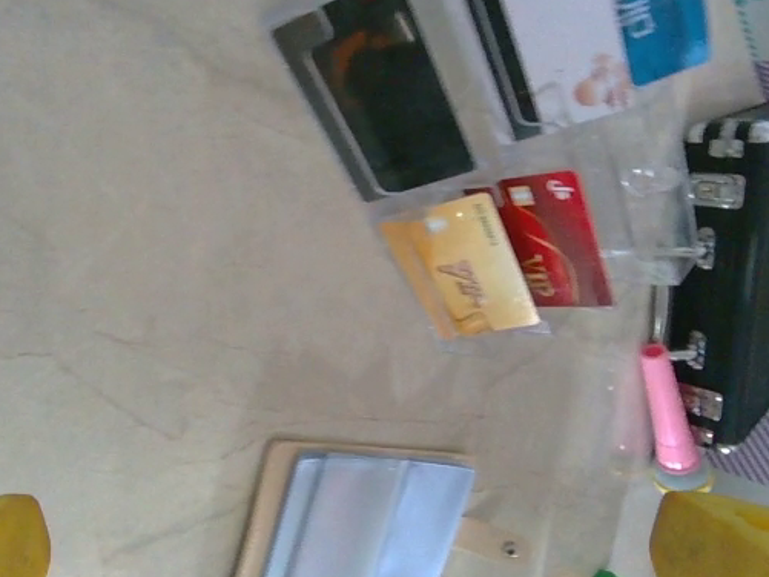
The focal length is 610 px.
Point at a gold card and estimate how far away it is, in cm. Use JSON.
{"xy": [467, 269], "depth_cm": 29.5}
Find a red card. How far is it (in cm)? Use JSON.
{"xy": [559, 235], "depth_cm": 28.4}
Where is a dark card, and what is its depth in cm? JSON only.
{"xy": [390, 82], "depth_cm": 23.3}
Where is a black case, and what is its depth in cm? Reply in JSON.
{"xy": [759, 250], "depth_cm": 48.6}
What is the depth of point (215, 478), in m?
0.26
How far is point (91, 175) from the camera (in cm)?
20.1
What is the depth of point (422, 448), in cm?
34.7
